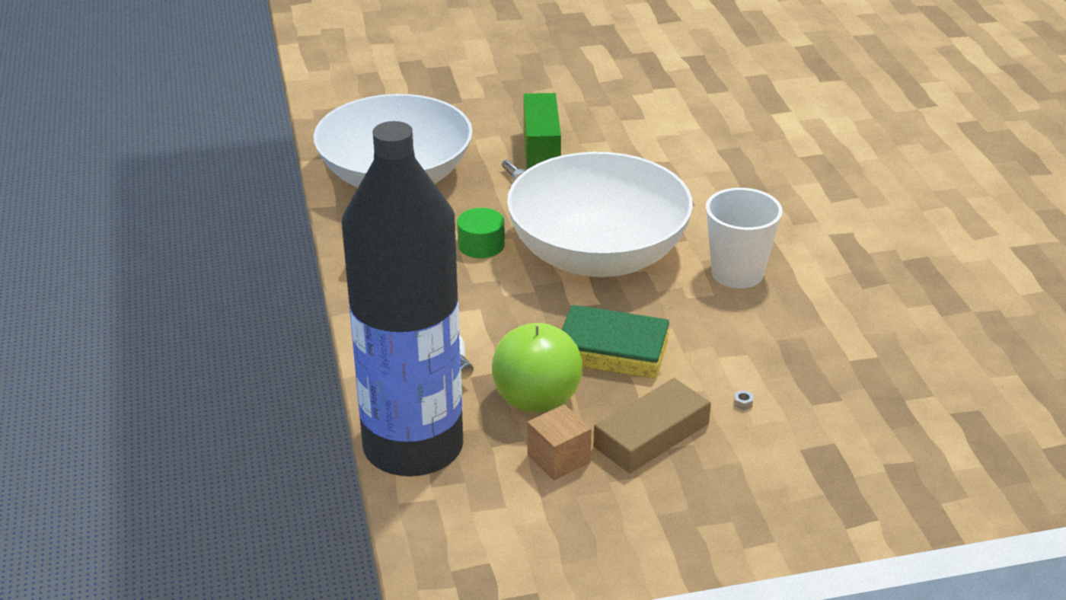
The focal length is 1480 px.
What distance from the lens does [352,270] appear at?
3.777 ft

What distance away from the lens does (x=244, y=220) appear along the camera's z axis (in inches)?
111.12

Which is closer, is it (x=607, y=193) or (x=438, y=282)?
(x=438, y=282)

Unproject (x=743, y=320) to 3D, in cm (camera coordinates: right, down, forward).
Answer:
(20.3, 2.0, 143.0)

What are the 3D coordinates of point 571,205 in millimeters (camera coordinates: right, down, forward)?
(40, -100, 1563)

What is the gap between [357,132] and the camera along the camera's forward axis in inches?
65.60

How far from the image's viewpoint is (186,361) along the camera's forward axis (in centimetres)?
248.3

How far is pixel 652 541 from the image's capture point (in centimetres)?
119.6

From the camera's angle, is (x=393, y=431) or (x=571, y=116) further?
(x=571, y=116)

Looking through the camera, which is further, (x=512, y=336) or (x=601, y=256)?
(x=601, y=256)

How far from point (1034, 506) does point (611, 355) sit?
1.264ft

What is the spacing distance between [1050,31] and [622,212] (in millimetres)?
725

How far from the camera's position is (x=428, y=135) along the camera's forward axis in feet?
5.485

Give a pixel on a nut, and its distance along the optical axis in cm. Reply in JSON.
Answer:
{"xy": [743, 400], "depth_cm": 133.6}

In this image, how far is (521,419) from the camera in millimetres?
1315

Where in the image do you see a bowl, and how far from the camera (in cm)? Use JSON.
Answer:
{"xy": [599, 212], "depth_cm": 156.4}

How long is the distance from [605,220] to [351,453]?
88.6 centimetres

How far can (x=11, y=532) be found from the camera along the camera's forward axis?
2.167m

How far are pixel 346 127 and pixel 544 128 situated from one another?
224mm
